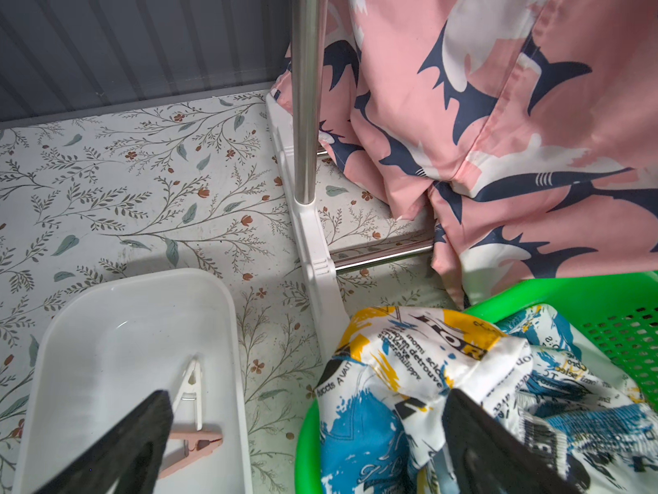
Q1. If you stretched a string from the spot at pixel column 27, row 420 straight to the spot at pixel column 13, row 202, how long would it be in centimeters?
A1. Around 29.0 centimetres

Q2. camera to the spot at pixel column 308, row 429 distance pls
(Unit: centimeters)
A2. Around 18.4 centimetres

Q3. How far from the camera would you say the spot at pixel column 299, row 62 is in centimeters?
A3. Around 17.8 centimetres

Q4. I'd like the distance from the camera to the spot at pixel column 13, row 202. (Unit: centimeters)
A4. Around 32.6 centimetres

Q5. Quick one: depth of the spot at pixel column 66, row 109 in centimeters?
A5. Around 41.5 centimetres

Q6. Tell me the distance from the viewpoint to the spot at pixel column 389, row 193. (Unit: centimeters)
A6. Around 32.5 centimetres

